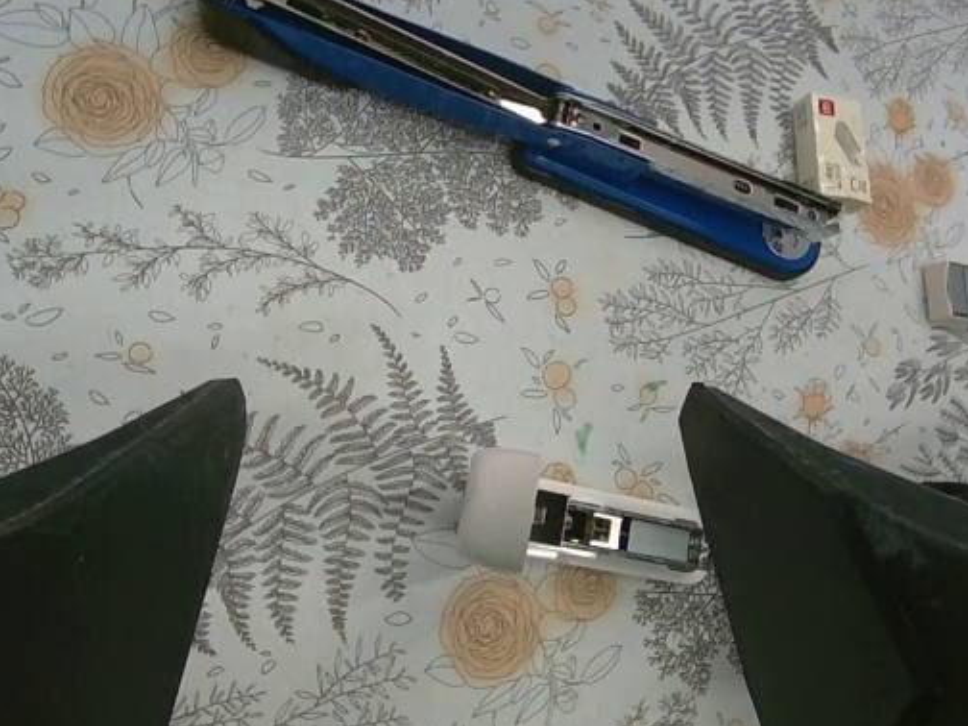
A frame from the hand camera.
[INFO] end effector lateral offset to the stapler located at (x=573, y=141): right 4.1 cm
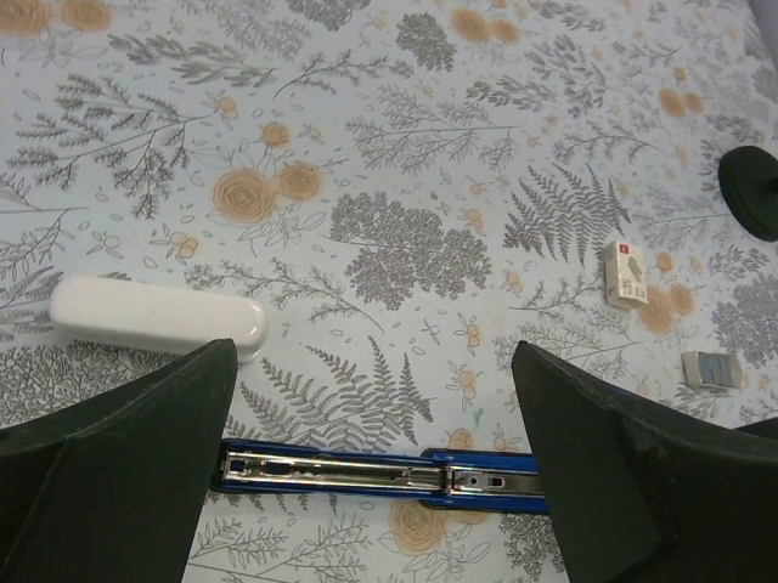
[INFO] end effector lateral offset to the small box located at (x=625, y=261): right 21.1 cm
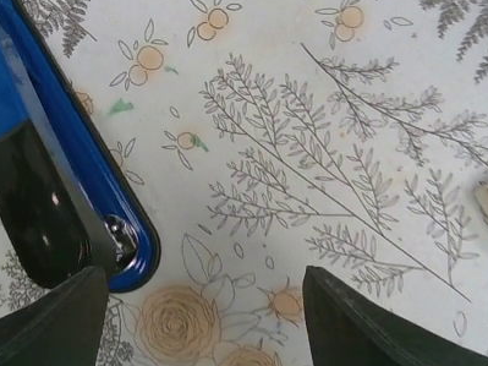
[INFO] end effector lateral offset to the stapler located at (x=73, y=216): left 4.6 cm
